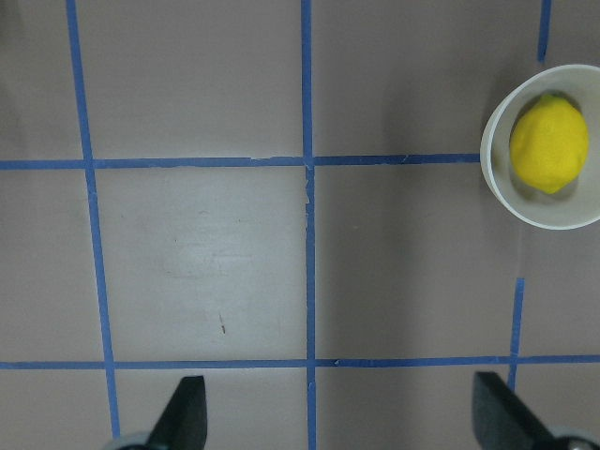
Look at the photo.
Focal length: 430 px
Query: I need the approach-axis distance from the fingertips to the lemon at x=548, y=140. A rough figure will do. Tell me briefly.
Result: About 27 centimetres along the axis.
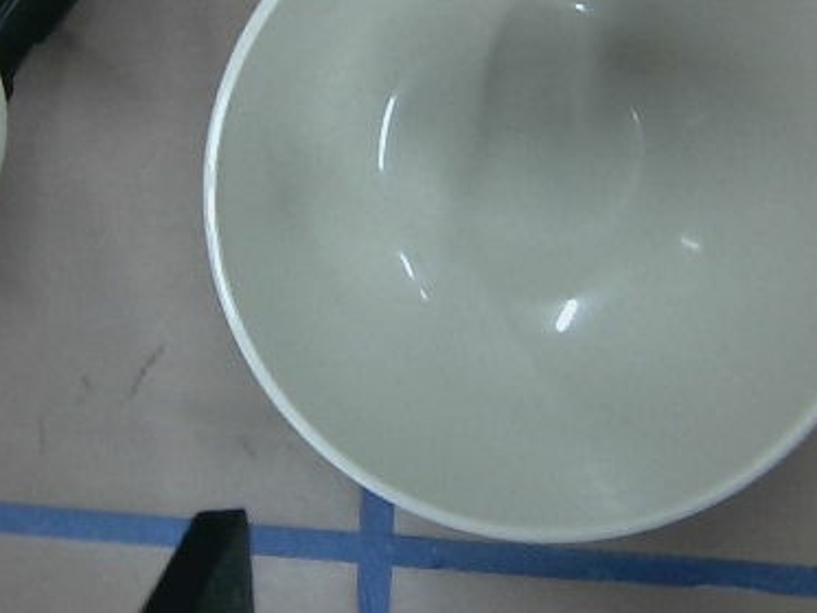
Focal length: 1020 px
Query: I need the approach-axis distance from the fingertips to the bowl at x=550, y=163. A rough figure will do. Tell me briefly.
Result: About 14 centimetres along the axis.
